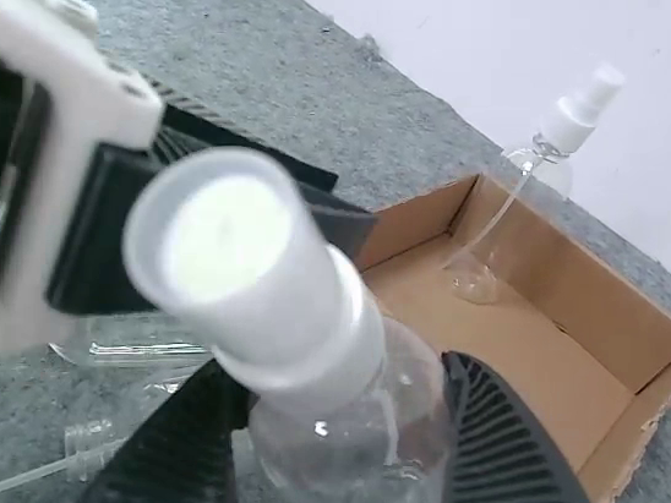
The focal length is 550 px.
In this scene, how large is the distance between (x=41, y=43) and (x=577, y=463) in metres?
0.29

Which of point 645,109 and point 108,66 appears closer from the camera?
point 108,66

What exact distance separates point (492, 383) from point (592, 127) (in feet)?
0.64

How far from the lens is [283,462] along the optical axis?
0.11m

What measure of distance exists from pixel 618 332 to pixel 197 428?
11.50 inches

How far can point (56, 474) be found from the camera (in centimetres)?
20.3

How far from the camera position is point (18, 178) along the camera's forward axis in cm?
8.0

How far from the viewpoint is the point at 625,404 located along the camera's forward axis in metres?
0.31

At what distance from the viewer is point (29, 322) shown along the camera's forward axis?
0.09 m

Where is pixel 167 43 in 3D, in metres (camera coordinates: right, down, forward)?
(-0.135, -0.167, 0.451)

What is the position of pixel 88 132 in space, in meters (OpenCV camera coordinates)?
(-0.033, -0.016, 0.077)

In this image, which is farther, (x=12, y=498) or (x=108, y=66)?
(x=12, y=498)

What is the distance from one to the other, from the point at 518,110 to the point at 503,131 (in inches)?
0.92

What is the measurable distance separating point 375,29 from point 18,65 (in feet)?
1.76

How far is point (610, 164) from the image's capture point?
0.44 meters

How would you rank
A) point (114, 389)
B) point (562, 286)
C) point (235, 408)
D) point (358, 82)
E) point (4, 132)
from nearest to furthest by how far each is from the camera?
point (4, 132) < point (235, 408) < point (114, 389) < point (562, 286) < point (358, 82)

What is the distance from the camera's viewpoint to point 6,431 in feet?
0.69

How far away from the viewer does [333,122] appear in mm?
441

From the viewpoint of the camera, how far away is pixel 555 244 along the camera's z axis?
32.1 centimetres

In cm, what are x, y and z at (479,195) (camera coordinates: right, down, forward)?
(9.0, -3.5, 33.8)

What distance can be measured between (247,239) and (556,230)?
0.29 m

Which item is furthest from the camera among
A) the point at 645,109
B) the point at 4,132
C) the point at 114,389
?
the point at 645,109

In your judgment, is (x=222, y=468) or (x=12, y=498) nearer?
(x=222, y=468)
